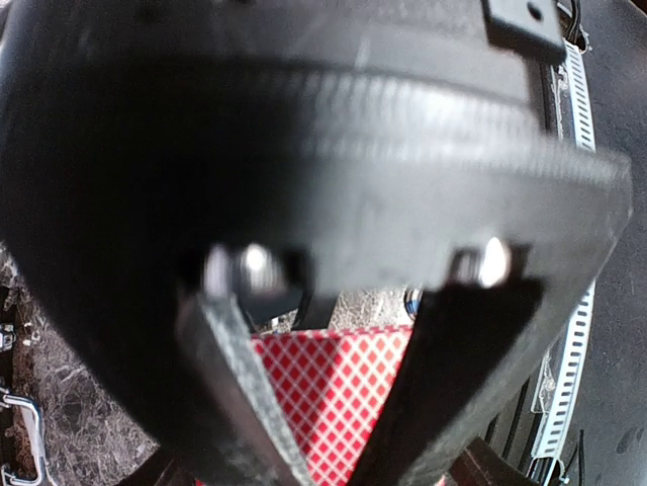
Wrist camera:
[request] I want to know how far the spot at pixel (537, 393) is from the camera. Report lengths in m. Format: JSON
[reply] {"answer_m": 0.274}
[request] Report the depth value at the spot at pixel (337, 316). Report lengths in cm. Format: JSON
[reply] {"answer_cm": 26.6}
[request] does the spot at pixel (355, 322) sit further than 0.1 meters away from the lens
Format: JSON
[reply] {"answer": true}
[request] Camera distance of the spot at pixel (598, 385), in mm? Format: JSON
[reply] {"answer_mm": 282}
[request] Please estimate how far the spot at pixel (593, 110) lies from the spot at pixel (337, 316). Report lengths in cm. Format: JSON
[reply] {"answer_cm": 41.8}
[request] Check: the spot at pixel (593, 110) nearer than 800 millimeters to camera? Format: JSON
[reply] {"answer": true}
